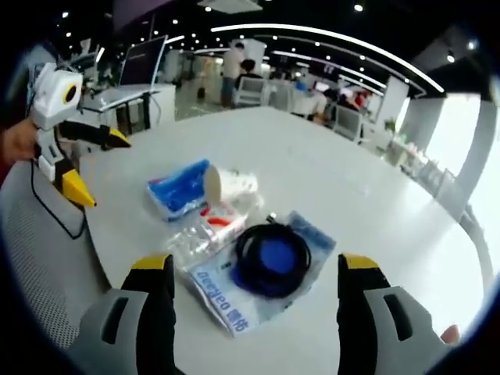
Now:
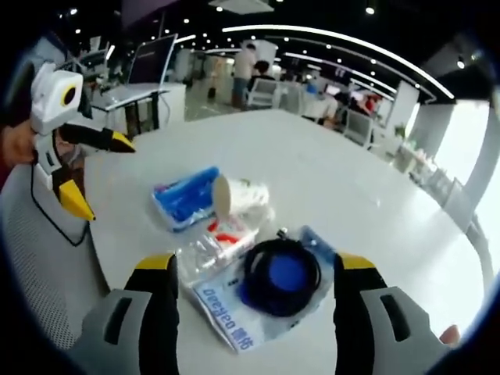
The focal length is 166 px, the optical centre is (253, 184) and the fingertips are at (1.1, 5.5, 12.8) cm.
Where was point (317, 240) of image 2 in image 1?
[306, 225]
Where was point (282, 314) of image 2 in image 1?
[275, 295]
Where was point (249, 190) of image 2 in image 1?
[238, 178]
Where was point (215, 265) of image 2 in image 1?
[208, 249]
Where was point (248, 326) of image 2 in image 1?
[242, 307]
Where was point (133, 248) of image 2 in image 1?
[131, 240]
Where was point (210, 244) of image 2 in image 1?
[203, 230]
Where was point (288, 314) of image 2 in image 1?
[281, 295]
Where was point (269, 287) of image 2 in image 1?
[261, 269]
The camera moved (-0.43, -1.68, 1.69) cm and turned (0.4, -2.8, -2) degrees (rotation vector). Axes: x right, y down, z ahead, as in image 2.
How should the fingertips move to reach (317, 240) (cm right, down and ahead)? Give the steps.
In image 1: (306, 225)
Lens distortion: too large to triangulate
Depth ~ 24.3 cm
Right of the camera ~ 10.3 cm
Down from the camera ~ 9.0 cm
Offset = (right, down, depth) - fingertips = (10.3, 9.0, 24.3) - (1.1, 5.5, 12.8) = (9.2, 3.5, 11.5) cm
Between the fingers? no
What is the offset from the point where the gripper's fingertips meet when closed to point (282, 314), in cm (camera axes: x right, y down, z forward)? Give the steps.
In image 1: (275, 295)
Lens distortion: too large to triangulate
Depth ~ 15.8 cm
Right of the camera ~ 3.6 cm
Down from the camera ~ 16.3 cm
Offset = (right, down, depth) - fingertips = (3.6, 16.3, 15.8) - (1.1, 5.5, 12.8) = (2.5, 10.8, 3.0) cm
Between the fingers? no
